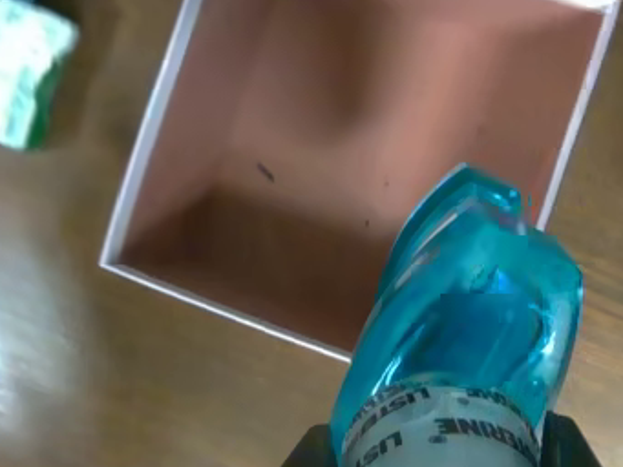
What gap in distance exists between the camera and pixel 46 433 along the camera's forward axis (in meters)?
0.418

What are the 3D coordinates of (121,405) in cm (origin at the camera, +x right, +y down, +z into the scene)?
(-12.0, 11.2, 40.4)

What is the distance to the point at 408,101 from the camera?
0.357 meters

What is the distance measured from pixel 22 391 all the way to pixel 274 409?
0.172 meters

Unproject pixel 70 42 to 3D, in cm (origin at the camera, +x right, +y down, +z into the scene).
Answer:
(-14.8, -12.0, 40.0)

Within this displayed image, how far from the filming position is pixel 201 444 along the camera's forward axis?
389 millimetres

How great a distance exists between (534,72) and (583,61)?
7.7cm

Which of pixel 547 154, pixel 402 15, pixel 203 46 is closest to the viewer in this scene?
pixel 547 154

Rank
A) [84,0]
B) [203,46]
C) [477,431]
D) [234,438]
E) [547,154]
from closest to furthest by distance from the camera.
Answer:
[477,431] → [547,154] → [203,46] → [234,438] → [84,0]

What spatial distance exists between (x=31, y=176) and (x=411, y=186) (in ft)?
0.828

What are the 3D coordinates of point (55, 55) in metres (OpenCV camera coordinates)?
(-0.155, -0.110, 0.396)

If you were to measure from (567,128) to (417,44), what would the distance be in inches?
5.30

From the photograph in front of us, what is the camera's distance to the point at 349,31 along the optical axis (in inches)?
14.47

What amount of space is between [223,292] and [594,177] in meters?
0.223

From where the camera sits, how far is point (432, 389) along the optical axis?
83 millimetres

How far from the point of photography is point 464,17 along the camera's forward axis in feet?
1.094

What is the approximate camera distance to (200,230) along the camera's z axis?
15.14 inches

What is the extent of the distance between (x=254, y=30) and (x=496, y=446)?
1.098 feet

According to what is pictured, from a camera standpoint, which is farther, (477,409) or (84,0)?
(84,0)

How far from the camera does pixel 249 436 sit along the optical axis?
15.01 inches

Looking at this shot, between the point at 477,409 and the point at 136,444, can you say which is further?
the point at 136,444

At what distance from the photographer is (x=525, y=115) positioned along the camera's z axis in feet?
1.097

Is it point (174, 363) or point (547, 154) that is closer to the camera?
point (547, 154)
